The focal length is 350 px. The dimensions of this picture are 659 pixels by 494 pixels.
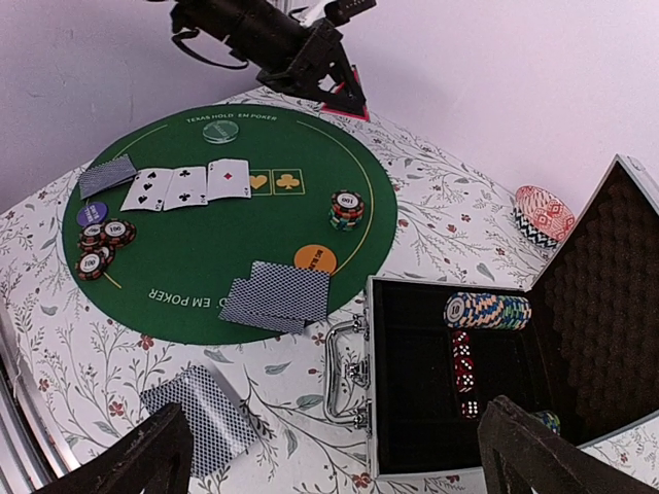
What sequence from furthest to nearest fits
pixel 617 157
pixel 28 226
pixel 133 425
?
pixel 28 226 > pixel 133 425 > pixel 617 157

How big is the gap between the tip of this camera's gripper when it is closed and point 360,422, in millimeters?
209

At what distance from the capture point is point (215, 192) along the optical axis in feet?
1.50

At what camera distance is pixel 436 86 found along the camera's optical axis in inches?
22.04

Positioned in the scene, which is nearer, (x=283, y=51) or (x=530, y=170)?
(x=283, y=51)

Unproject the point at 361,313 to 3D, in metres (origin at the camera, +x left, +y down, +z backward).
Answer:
(-0.033, 0.073, -0.372)

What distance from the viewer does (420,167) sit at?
1.870 ft

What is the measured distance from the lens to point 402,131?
64.2 centimetres

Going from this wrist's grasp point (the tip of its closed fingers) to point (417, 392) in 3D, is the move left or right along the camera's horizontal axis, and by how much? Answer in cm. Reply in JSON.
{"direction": "right", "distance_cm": 8.2}

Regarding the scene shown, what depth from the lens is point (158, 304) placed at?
0.34 meters

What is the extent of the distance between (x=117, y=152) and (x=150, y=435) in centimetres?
55.7

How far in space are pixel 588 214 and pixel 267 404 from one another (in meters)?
0.36

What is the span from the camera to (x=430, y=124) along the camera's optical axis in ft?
2.00

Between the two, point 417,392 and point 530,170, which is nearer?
point 417,392

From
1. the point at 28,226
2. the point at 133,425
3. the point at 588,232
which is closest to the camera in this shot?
the point at 133,425

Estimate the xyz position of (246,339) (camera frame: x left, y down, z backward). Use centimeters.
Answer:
(8.4, 9.3, -33.3)

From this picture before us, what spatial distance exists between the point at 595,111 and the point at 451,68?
24.9cm

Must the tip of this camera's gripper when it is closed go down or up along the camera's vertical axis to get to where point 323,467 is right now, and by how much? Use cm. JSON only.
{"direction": "down", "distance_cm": 14.1}

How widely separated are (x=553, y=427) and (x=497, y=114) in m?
0.47

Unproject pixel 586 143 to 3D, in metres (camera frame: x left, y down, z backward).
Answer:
(-0.396, -0.158, -0.430)

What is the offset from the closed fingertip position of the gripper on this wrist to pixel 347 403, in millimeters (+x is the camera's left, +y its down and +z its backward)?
(-14, 96, -212)

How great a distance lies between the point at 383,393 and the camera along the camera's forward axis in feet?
0.92

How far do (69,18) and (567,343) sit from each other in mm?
795

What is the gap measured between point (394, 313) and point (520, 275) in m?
0.21

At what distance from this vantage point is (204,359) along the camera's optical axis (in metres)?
0.31

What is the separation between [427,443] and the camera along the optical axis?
0.27 meters
